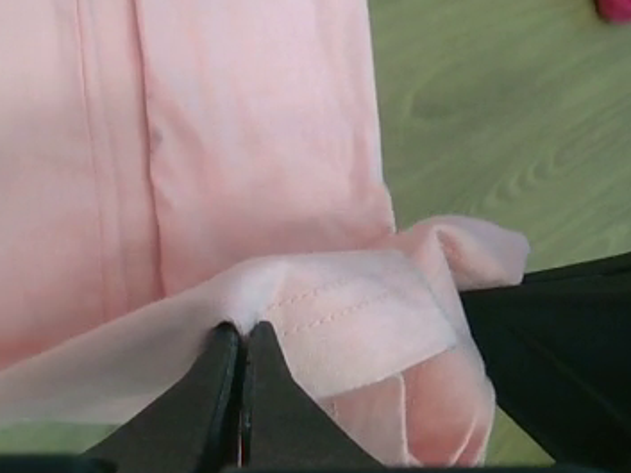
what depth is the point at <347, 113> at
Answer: About 13.5 inches.
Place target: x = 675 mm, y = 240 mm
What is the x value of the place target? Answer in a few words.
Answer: 675 mm
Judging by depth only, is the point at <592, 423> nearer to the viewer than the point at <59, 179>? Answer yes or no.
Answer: Yes.
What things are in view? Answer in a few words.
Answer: Pink garment, black gripper parts, greenish surface, small pinkish-red object
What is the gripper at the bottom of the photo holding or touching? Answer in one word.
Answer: Cloth
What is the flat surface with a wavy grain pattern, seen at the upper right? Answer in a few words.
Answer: A greenish wood-look surface
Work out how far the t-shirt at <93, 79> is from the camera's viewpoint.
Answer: About 10.1 inches.
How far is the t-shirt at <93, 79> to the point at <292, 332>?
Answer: About 6.0 inches.
